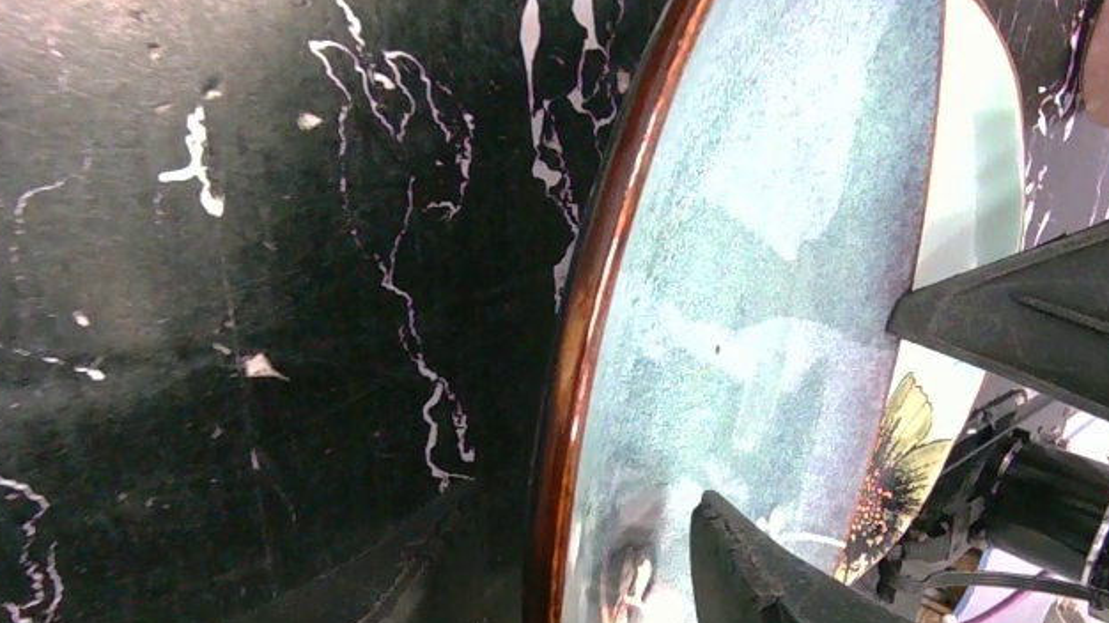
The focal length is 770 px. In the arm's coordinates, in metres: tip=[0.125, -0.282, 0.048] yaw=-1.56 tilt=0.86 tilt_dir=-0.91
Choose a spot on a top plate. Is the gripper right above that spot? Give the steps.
Top plate: at (746, 299)
Spot straight below the gripper: (585, 503)
Gap right in the image: about 0.054 m
Gap up in the image: about 0.031 m
Image right, in the arm's axes = (cos(yaw), sin(yaw)) = (cos(-1.56), sin(-1.56)) = (0.011, -1.000)
Image up, in the arm's axes = (-sin(yaw), cos(yaw)) = (1.000, 0.011)
Move = gap right * image right + gap up * image up = 0.054 * (0.011, -1.000) + 0.031 * (1.000, 0.011) = (0.032, -0.054) m
New position = tip + move = (0.125, -0.282) + (0.032, -0.054) = (0.157, -0.336) m
Distance to move = sqrt(0.032^2 + (-0.054)^2) = 0.063 m
Lined up (within 0.02 m)? 0.063 >= 0.02, so no
